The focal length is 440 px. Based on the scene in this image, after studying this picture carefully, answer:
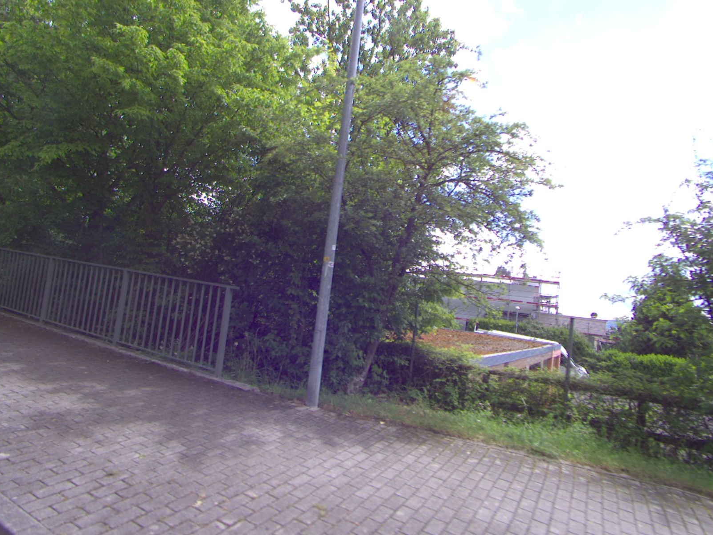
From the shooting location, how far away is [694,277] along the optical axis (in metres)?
5.48

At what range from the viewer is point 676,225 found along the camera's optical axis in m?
5.75

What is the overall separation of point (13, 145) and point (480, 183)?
661 centimetres

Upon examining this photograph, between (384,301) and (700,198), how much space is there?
4009 mm

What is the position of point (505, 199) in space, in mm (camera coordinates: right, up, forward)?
(1710, 751, 5123)

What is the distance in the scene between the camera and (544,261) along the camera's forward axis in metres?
5.35

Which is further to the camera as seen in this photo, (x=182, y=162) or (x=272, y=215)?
(x=182, y=162)

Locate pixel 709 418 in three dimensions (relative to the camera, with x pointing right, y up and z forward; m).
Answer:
(4.03, -1.66, 5.07)

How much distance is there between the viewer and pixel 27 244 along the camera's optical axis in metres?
9.89

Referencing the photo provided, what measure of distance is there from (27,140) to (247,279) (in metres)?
3.76

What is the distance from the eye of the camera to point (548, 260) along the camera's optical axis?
5352 mm

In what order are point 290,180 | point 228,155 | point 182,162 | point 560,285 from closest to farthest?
point 290,180, point 228,155, point 182,162, point 560,285

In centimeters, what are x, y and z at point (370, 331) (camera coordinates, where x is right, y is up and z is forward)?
(21, -93, 662)

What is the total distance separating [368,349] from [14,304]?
644 centimetres

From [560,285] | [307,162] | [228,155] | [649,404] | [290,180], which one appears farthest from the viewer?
[560,285]

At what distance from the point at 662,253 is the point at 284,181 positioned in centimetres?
459

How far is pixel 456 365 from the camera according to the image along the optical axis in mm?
6831

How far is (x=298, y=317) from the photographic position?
6.07m

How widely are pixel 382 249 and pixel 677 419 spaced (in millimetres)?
4034

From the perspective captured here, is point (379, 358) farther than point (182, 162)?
No

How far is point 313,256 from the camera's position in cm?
753

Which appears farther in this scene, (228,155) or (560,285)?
(560,285)

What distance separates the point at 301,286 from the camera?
618 centimetres
